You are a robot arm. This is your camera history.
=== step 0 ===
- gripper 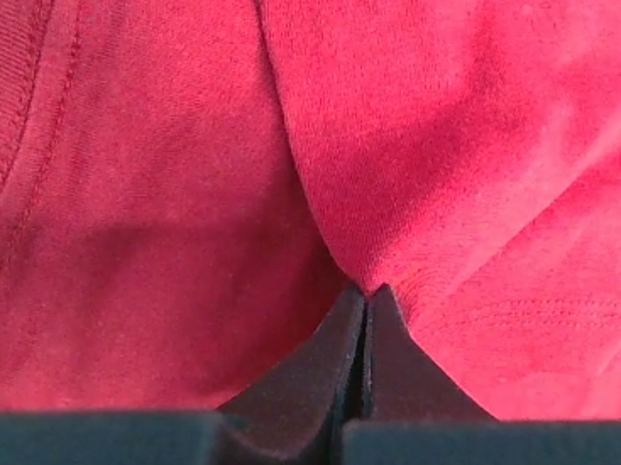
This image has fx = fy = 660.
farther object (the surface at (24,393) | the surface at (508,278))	the surface at (508,278)
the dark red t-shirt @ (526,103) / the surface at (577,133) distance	1.9cm
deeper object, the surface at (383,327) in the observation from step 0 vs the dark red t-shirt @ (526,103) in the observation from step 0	the dark red t-shirt @ (526,103) in the observation from step 0
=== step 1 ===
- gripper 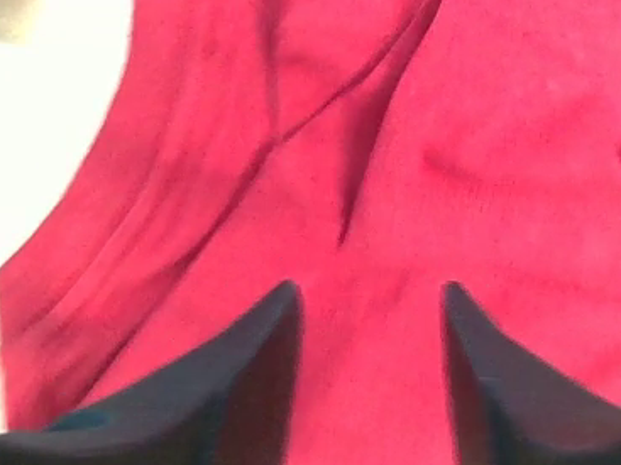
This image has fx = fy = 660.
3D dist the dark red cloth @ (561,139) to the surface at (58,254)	17.0cm
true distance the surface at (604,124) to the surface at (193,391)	18.8cm
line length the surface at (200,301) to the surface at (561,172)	13.0cm
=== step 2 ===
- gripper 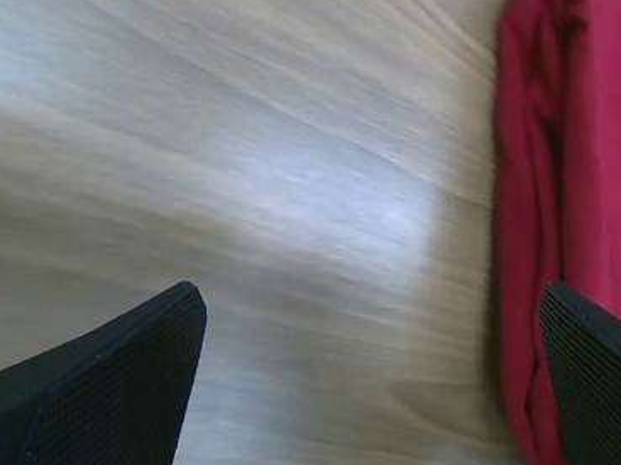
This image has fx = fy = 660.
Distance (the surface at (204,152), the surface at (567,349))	13.0cm
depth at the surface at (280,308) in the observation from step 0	18.4cm
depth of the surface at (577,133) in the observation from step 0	18.1cm
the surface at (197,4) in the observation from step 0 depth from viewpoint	15.3cm
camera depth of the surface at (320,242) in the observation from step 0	18.1cm
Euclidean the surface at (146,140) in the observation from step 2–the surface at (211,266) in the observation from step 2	4.4cm
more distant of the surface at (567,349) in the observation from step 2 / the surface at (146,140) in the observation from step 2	the surface at (146,140) in the observation from step 2
